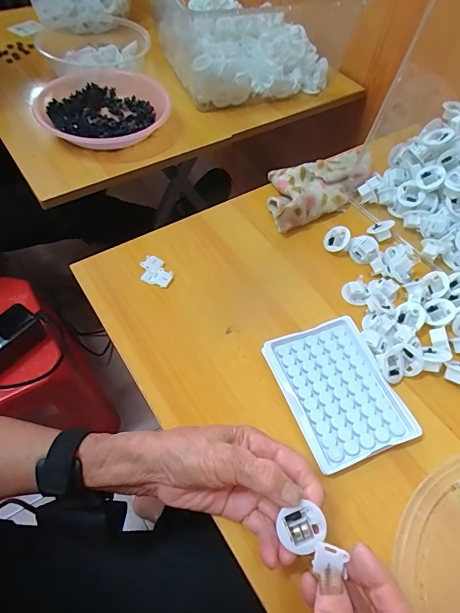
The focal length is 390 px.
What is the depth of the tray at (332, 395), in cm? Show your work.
Opposite edges: (307, 329), (371, 457)
Actual size ~ 13.2 cm
Apparent size = sqrt((371 - 307)**2 + (457 - 329)**2) = 143 px
Distance = focal length * actual size / apparent size = 390 * 13.2 / 143 = 36.0 cm
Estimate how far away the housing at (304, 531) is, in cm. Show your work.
Opposite edges: (303, 500), (303, 556)
Actual size ~ 3.8 cm
Apparent size = 556 - 500 = 56 px
Distance = focal length * actual size / apparent size = 390 * 3.8 / 56 = 26.5 cm
